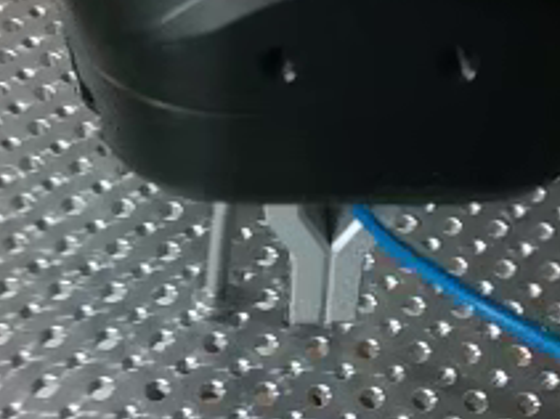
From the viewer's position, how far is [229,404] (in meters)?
0.292

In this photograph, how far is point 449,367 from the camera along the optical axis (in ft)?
1.019

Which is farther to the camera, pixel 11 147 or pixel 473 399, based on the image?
pixel 11 147

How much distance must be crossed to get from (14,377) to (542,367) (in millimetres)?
201

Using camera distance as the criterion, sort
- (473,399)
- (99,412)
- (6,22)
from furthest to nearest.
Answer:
(6,22), (473,399), (99,412)

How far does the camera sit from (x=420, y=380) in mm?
306

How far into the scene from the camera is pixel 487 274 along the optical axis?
13.26 inches

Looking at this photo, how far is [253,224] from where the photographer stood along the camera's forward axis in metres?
0.339

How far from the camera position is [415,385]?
30.5 centimetres

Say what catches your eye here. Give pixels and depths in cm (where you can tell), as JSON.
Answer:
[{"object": "cable", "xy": [556, 348]}, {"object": "thin post", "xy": [218, 266], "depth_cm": 29.0}]

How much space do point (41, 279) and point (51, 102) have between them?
9.1 cm

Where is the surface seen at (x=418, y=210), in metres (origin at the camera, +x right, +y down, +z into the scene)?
(0.060, 0.001, 0.350)

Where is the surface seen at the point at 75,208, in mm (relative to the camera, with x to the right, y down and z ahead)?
(-85, -1, 336)

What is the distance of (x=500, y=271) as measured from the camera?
0.341 m

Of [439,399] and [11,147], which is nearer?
[439,399]

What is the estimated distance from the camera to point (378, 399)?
0.993ft

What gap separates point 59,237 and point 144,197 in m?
0.039

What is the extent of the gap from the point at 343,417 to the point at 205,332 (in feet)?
0.201
